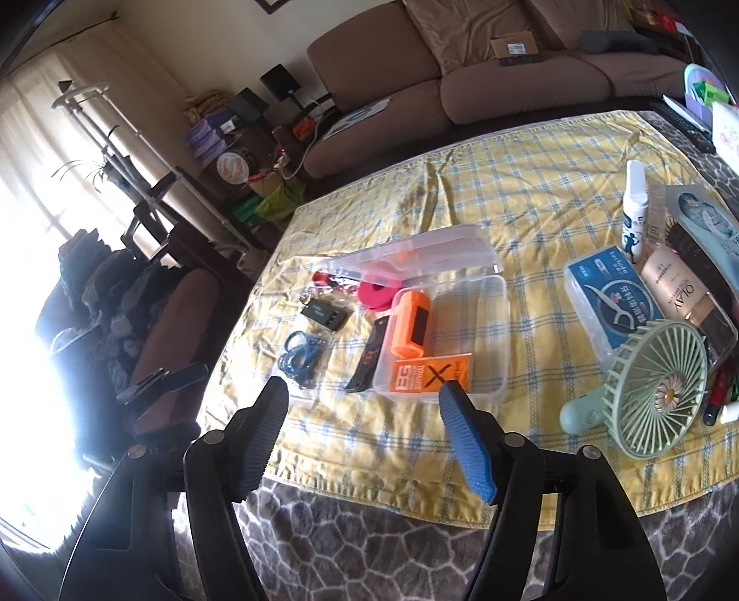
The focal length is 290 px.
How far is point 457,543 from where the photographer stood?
134mm

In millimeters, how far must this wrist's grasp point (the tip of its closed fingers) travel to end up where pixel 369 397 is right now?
122

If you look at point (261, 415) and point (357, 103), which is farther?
point (357, 103)

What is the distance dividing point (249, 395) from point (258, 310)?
155 millimetres

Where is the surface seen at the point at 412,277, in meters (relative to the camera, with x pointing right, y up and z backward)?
(0.042, 0.026, -0.240)

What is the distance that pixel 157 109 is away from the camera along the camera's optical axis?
113.4 centimetres

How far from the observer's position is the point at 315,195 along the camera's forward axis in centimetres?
123.3

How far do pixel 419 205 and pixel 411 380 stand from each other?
24.4 cm

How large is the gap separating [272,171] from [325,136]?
1.133 ft

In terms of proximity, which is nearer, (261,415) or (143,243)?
(261,415)

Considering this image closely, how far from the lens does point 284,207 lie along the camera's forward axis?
1.30m

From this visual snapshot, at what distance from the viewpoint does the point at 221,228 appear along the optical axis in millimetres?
1520

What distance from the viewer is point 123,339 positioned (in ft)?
2.28

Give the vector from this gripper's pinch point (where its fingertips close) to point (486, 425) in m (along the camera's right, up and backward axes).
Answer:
(0.039, -0.002, 0.048)

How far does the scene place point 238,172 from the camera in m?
1.49

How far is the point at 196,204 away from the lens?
1.46 meters

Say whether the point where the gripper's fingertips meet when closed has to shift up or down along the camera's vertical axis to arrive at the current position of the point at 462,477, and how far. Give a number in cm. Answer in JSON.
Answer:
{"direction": "down", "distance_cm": 7.9}

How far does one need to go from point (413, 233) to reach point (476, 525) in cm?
31.4

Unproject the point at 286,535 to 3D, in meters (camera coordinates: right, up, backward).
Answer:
(-0.071, -0.210, -0.193)

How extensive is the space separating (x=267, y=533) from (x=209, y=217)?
1.74 meters

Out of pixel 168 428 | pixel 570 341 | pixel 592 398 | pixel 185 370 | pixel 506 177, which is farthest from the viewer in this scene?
pixel 506 177

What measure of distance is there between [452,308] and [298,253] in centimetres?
31.5

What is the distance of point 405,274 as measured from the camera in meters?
0.23

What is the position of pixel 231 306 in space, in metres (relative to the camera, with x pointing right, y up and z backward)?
(-0.456, 0.003, -0.914)

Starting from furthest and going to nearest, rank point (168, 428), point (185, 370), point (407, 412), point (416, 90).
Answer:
point (416, 90) → point (185, 370) → point (407, 412) → point (168, 428)

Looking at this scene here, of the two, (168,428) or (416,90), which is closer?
(168,428)

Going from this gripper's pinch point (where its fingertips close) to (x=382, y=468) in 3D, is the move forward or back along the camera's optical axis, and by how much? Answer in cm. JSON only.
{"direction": "forward", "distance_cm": 6.4}
